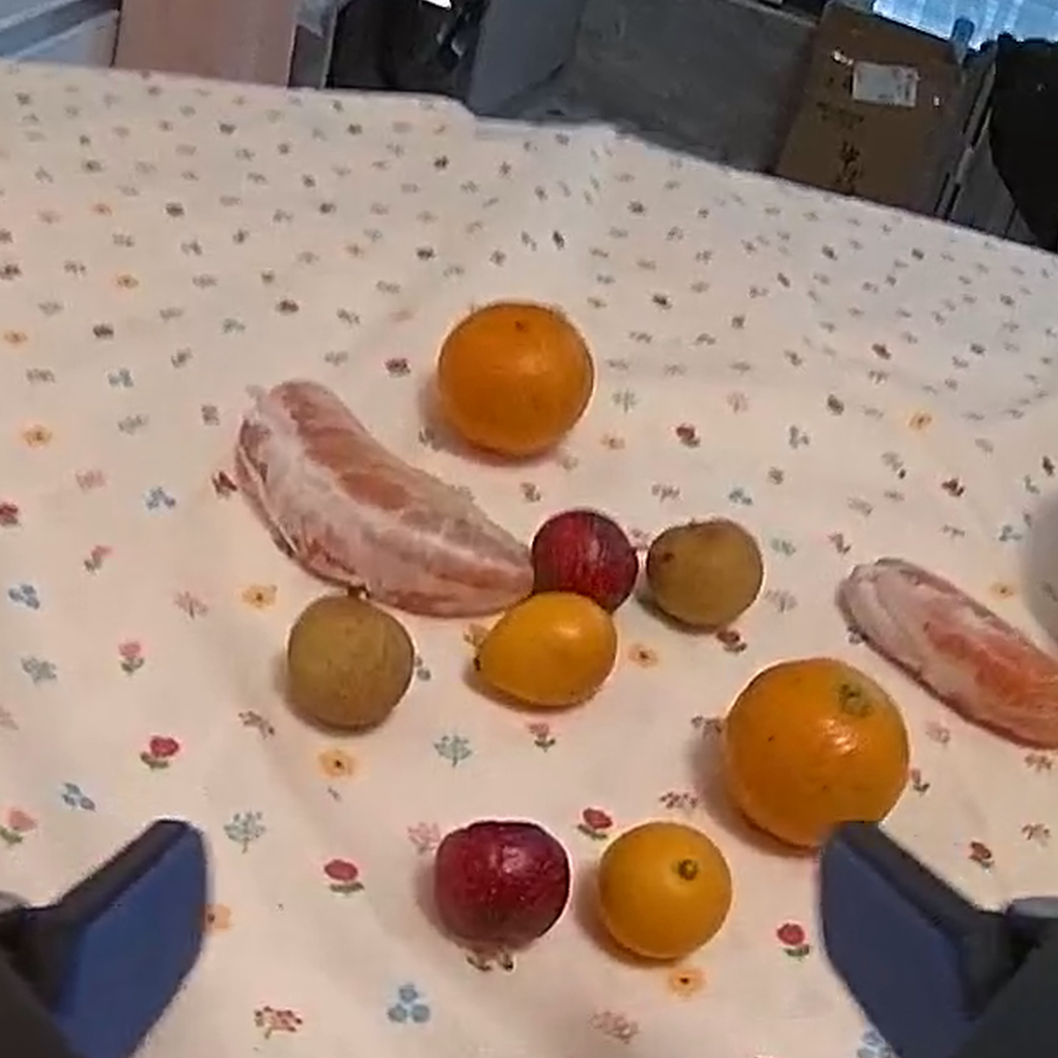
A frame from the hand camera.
Drawing a vertical divider line midway between the red fruit @ (x=498, y=868) and the orange @ (x=815, y=737), which side of it is the red fruit @ (x=498, y=868) on, right or left?
Answer: left
Turning the camera which way, left or right, would succeed in moving the orange @ (x=815, y=737) toward the centre of the frame?
Answer: right
